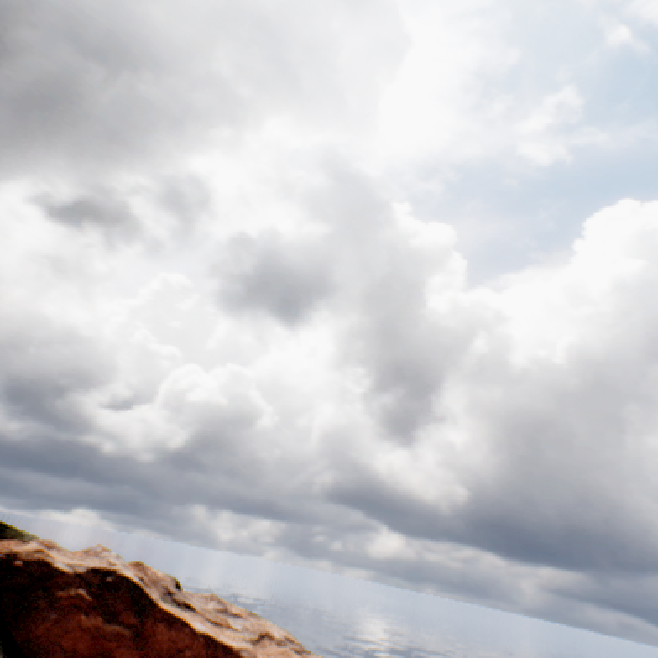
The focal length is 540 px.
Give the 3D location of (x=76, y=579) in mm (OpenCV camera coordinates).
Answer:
(-17928, 17058, 41095)

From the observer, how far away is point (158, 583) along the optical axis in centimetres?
5809

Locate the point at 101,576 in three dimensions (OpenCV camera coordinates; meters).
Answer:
(-16.36, 17.04, 41.61)

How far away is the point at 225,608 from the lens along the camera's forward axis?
209 feet

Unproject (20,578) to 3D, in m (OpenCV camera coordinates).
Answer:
(-21.21, 16.46, 39.86)

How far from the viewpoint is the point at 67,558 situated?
47903 millimetres

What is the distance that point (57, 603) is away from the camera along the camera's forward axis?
1565 inches

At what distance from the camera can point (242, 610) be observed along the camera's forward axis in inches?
2627

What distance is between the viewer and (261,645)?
60.6 meters

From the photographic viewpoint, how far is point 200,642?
41660 millimetres

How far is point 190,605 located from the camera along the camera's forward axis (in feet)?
196

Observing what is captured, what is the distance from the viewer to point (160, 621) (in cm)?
4110
